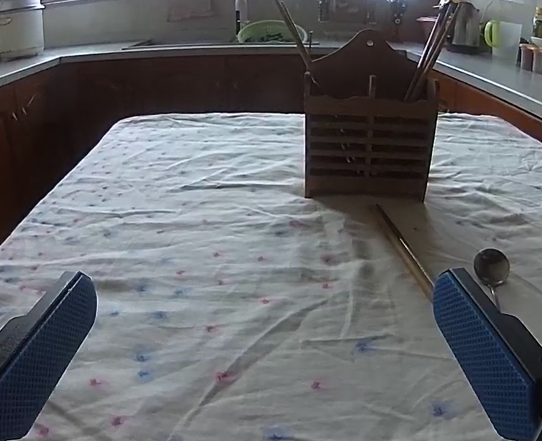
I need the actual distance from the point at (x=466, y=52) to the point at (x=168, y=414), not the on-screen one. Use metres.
1.76m

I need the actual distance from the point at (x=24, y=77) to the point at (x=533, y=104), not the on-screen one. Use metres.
1.54m

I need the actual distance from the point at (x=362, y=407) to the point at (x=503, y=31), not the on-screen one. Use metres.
1.53m

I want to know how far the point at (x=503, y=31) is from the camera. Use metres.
1.25m

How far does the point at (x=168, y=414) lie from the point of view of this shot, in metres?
0.21m

